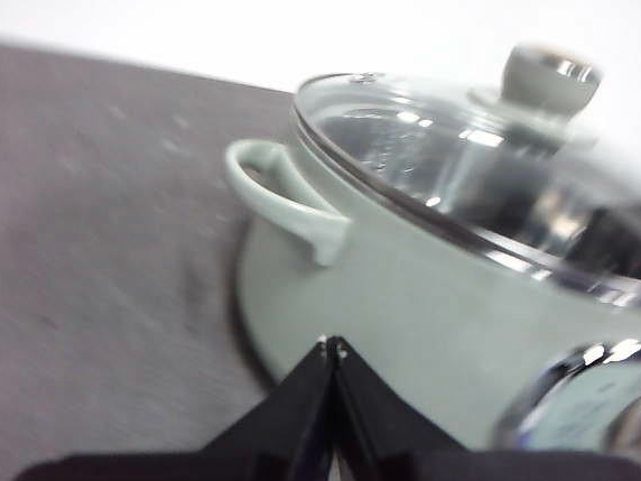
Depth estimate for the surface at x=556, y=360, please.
roughly 19 cm
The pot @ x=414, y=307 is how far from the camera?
roughly 20 cm
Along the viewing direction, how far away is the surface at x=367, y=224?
roughly 20 cm
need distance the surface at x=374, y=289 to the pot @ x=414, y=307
roughly 2 cm
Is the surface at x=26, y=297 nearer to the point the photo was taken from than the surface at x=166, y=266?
yes
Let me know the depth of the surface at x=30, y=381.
roughly 25 cm
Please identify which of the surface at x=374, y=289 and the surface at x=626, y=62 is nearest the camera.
the surface at x=374, y=289
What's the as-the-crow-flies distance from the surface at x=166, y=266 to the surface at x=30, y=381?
roughly 12 cm
